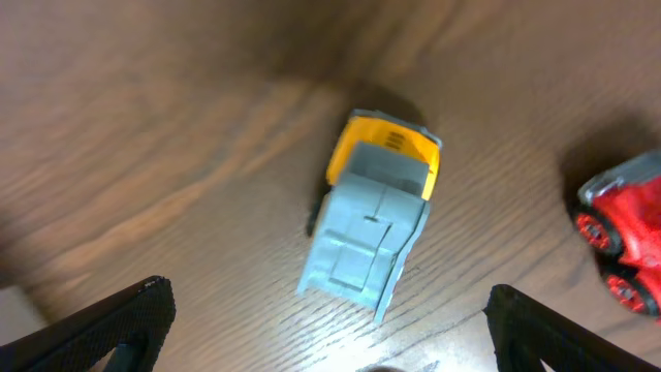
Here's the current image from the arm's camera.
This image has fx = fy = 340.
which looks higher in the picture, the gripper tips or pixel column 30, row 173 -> In the picture, pixel column 30, row 173 appears higher than the gripper tips.
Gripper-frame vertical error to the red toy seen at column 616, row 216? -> Move the gripper 0.021 meters down.
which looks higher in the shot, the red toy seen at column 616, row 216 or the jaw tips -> In the shot, the red toy seen at column 616, row 216 appears higher than the jaw tips.
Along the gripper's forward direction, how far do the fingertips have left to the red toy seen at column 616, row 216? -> 0.089 meters ahead.
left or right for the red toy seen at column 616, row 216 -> Looks like right.
